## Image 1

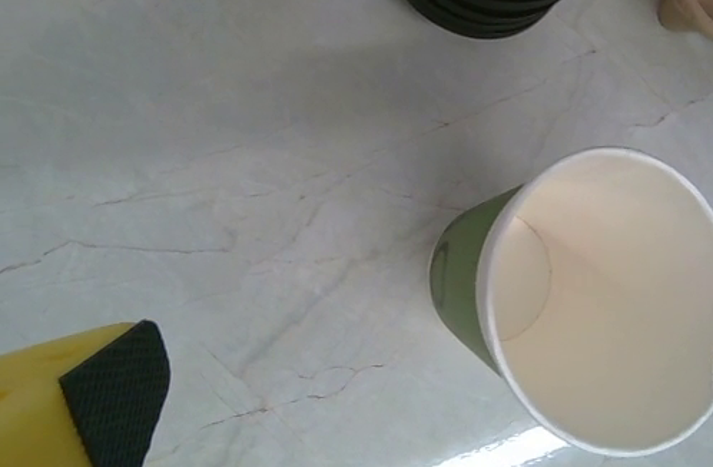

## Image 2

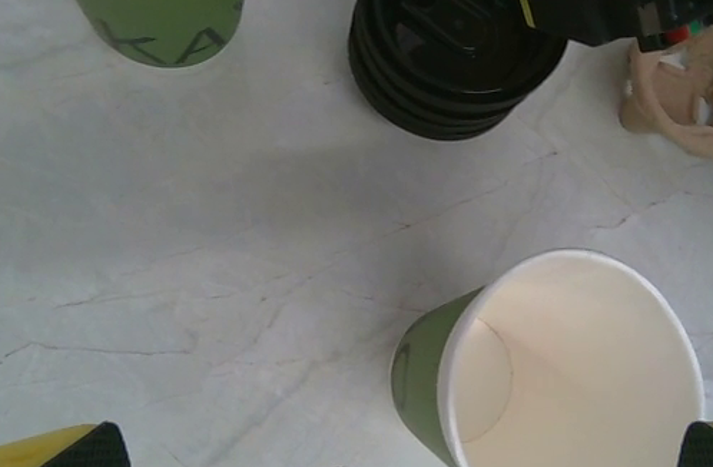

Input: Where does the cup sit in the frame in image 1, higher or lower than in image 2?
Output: higher
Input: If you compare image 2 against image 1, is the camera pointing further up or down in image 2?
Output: up
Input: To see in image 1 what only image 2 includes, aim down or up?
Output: up
